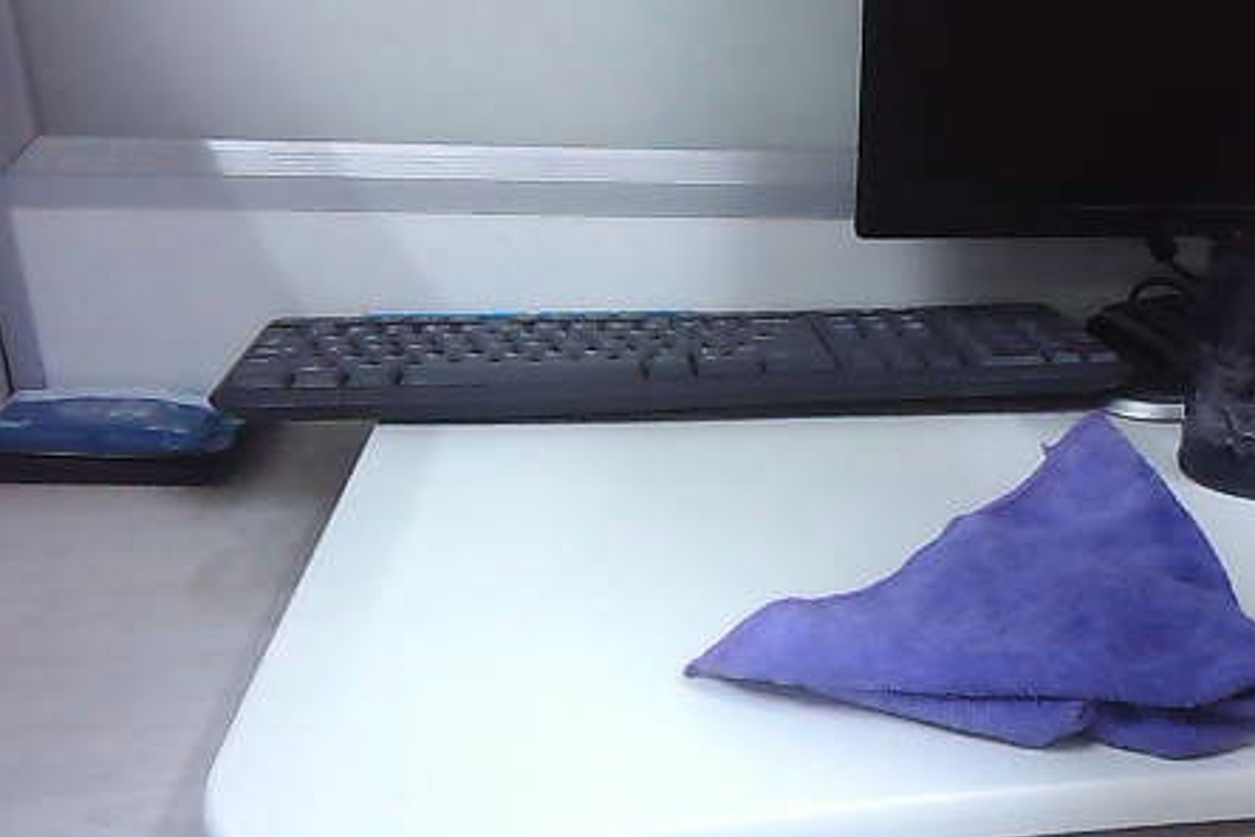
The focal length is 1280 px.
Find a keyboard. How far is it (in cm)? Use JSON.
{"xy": [399, 369], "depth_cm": 61.1}
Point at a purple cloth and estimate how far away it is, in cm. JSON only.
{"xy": [1069, 609], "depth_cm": 38.2}
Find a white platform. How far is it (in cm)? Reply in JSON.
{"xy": [473, 733], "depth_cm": 36.7}
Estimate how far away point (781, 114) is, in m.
0.735
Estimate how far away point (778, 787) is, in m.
0.350
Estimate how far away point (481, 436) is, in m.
0.587
